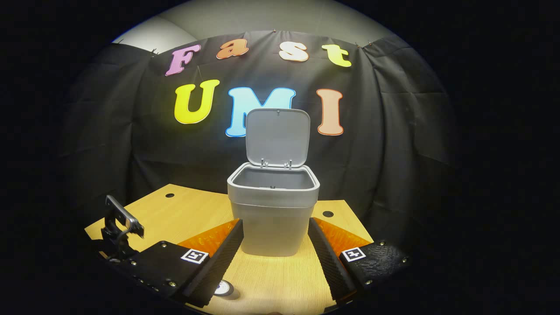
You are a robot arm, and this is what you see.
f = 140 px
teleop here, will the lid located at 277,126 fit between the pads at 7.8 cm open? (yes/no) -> No.
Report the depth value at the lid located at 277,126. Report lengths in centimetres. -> Maybe 39.4 cm.
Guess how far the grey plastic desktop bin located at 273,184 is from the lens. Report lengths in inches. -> About 17.9 in from the camera.
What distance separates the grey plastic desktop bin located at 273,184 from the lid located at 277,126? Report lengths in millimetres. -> 211 mm or so.
